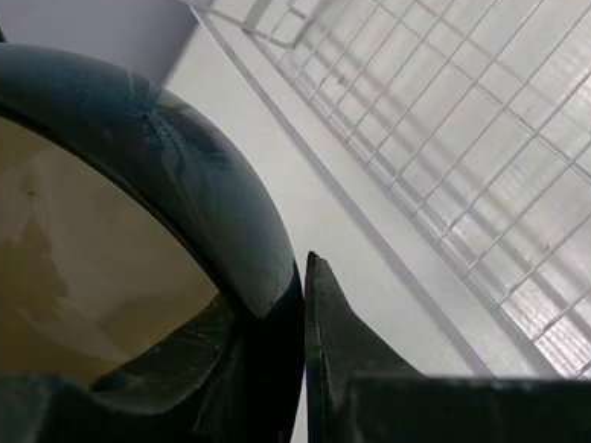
What's the z-distance of the spot at 108,95 from the camera? Roughly is fine.
115 millimeters.
How far is the spot at 150,128 from the spot at 75,417? Roughly is fine.
86 millimeters.
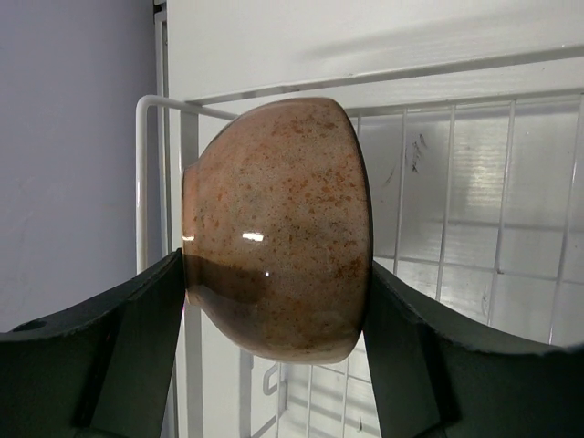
What's the z-distance of the speckled tan-brown bowl at pixel 274,219 from the camera? Roughly is fine.
118 millimeters.
How far is the speckled tan-brown bowl at pixel 274,219 from the spot at 443,214? Roughly is fine.
159 millimeters.
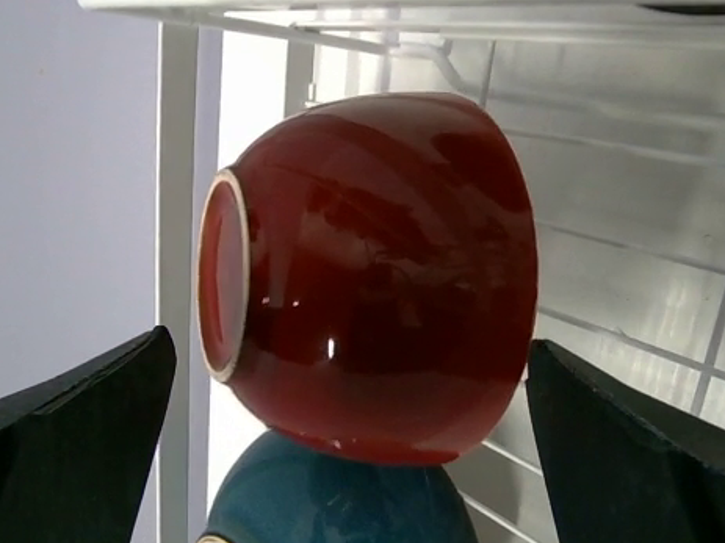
What's the z-distance of the spot at 301,534 from the camera? Roughly is fine.
204 millimeters.
How far is the spot at 301,534 from the red bowl at pixel 376,276? Roughly is fine.
114 millimeters.
